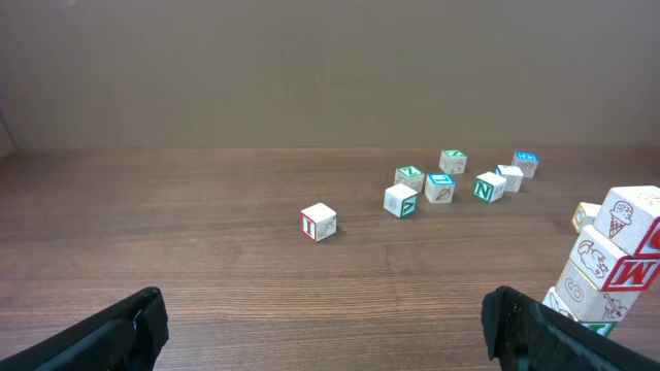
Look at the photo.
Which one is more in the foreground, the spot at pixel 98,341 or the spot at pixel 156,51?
the spot at pixel 98,341
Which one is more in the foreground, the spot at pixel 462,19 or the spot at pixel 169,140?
the spot at pixel 462,19
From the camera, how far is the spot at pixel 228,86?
~0.567 m
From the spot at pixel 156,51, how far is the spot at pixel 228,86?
~0.122 m
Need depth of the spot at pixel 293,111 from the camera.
~0.595 m
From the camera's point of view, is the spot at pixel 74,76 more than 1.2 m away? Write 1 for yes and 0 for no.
0
